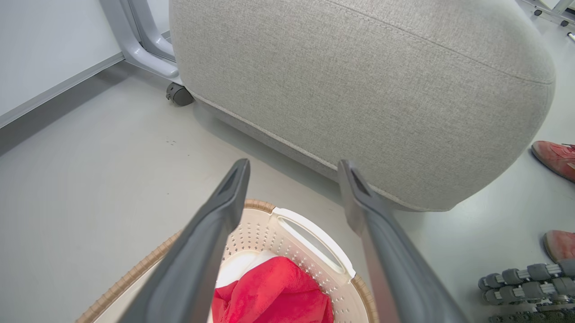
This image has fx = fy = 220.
How long would a straight line from the spot at <519, 272> to the spot at <202, 177> be? (Unit: millimeters) No need to be exact. Digits only. -> 539
Which object lies further away from the lens, the spot at <458, 273> or the spot at <470, 207>? -> spot at <470, 207>
Estimate the camera's range to the spot at <170, 111>. (Unit: millimeters) No need to be exact. Digits only. -> 537
How far is the spot at <170, 111> from the spot at <470, 207>? (Unit: millimeters) No need to be exact. Digits only. -> 736
